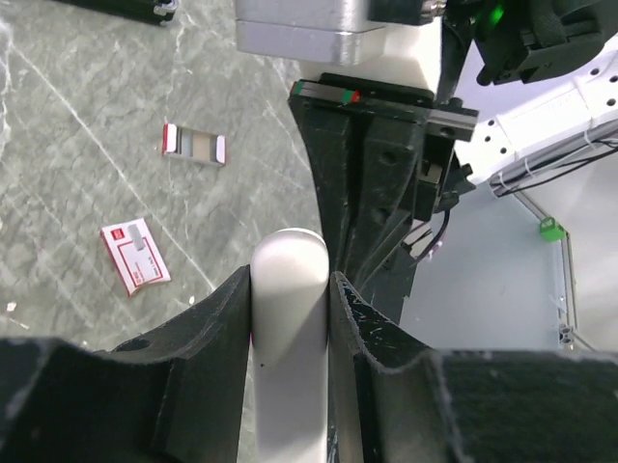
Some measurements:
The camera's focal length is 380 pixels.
- Pixel x=164, y=25 and pixel x=462, y=41: which is further from the camera?
= pixel x=164, y=25
- Pixel x=205, y=44 and pixel x=168, y=136: which is further from the camera?
= pixel x=205, y=44
- Pixel x=527, y=169 and pixel x=69, y=80: which is further from the camera?
= pixel x=527, y=169
- What's the depth of pixel x=455, y=169 in this frame? In inches, please. Leave out the unit.
= 17.4
- Quick check: how far is pixel x=527, y=169 from pixel x=462, y=41? In inches, please. Leave out the unit.
= 23.6
- What's the length of the vector from pixel x=164, y=25 to pixel x=69, y=80? In inches, please. Leave out the unit.
= 6.2
- Measure pixel x=455, y=169 to pixel x=168, y=136, straight line. In inches, please. Leave out the unit.
= 13.0
